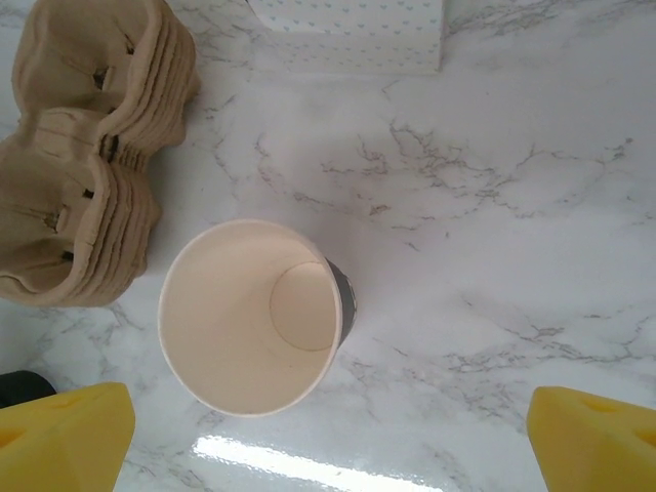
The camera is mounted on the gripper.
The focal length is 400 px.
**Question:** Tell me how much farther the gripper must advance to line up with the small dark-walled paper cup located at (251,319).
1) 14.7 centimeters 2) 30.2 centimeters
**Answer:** 1)

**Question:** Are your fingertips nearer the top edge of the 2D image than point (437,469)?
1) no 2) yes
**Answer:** 2)

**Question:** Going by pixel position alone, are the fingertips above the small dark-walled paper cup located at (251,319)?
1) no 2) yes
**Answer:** 1)

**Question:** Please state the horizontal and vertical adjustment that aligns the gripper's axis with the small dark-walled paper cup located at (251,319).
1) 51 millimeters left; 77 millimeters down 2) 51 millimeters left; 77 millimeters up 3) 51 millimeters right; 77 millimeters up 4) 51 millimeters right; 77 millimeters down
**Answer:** 1)

